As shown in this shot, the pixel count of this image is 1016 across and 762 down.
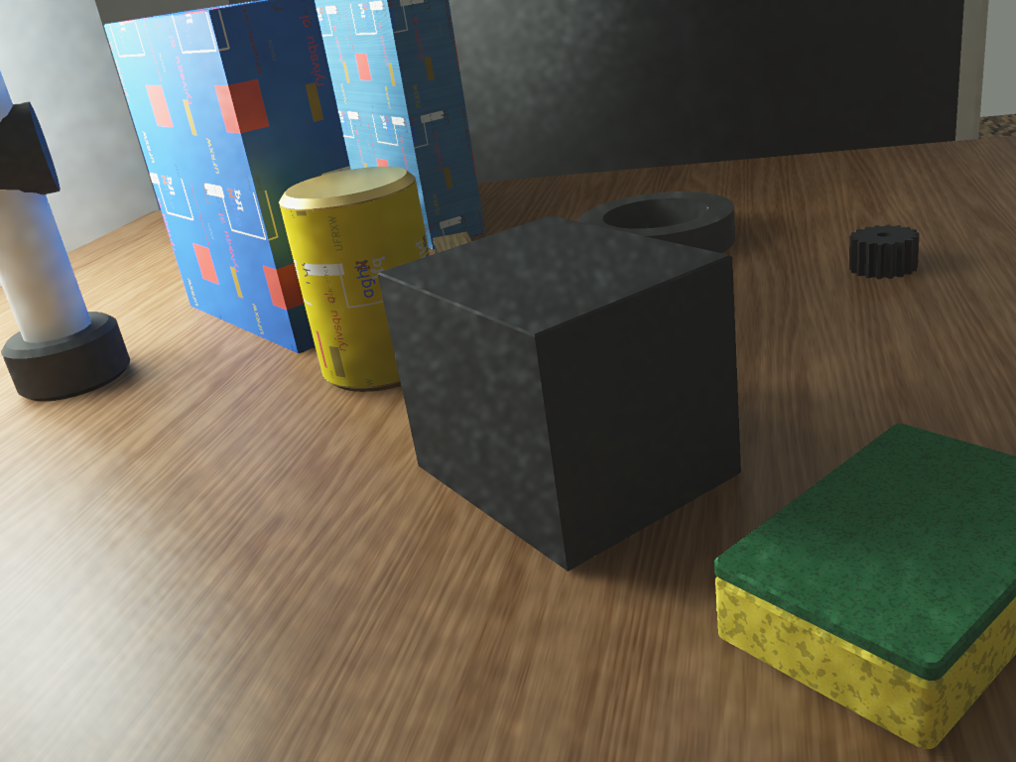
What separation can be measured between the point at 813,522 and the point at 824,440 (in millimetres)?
112

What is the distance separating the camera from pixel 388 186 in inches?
18.54

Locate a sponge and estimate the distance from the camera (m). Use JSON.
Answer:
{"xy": [885, 582], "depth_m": 0.262}

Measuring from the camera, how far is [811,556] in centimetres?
27.7

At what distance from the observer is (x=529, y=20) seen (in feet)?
3.830

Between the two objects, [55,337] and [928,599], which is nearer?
[928,599]

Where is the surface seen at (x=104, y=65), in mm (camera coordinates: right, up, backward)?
(-432, 338, -979)

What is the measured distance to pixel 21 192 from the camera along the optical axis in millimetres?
528

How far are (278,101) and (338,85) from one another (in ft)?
0.903

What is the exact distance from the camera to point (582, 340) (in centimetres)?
30.9

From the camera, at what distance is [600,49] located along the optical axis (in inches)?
45.77

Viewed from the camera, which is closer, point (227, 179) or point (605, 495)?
point (605, 495)

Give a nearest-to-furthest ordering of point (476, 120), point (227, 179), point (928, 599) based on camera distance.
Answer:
point (928, 599), point (227, 179), point (476, 120)

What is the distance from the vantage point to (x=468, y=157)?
739mm

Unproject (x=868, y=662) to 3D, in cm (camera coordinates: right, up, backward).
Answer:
(9.7, -7.6, -24.7)

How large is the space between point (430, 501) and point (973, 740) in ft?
0.731

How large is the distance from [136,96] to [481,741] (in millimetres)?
519

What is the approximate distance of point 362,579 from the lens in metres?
0.351
